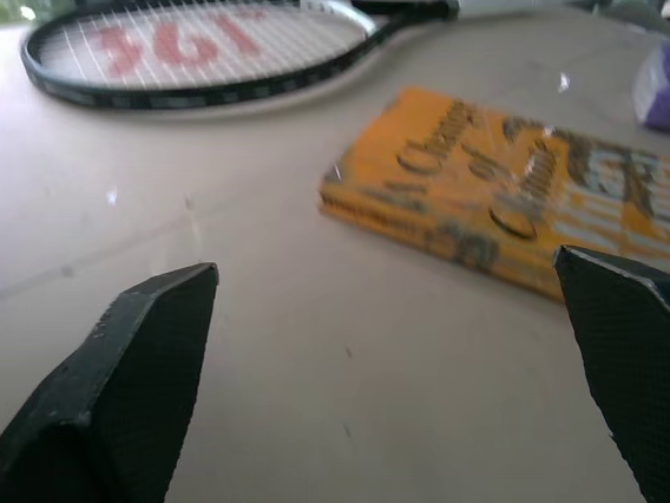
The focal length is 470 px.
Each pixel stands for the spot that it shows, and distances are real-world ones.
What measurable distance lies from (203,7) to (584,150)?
0.350m

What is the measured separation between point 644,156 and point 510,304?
0.151 metres

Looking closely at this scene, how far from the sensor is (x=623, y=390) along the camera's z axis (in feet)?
0.245

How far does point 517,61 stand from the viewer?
0.411 metres

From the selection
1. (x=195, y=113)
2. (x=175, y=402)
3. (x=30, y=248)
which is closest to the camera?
(x=175, y=402)

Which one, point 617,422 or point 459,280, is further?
point 459,280

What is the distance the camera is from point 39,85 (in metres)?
0.294

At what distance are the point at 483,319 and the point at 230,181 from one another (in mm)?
143

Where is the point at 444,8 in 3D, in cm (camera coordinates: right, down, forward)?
(10.4, -23.1, 43.4)

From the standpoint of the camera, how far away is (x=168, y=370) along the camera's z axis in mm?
74

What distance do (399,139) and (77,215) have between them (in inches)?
6.76

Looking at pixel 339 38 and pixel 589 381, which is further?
pixel 339 38

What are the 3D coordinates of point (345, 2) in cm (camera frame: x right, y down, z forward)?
(0.9, -22.8, 42.1)

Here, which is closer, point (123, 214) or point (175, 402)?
point (175, 402)

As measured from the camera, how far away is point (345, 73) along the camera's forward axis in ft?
1.154

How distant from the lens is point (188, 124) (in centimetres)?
28.1

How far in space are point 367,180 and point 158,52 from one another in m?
0.205

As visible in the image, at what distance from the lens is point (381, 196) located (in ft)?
0.734

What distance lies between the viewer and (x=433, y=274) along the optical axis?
8.09 inches

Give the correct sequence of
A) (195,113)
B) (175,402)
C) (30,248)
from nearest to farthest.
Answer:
1. (175,402)
2. (30,248)
3. (195,113)

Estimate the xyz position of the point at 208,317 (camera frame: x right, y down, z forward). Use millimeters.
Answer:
(-25, 13, 93)

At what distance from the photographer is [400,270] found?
8.07 inches

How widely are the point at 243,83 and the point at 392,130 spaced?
0.321ft
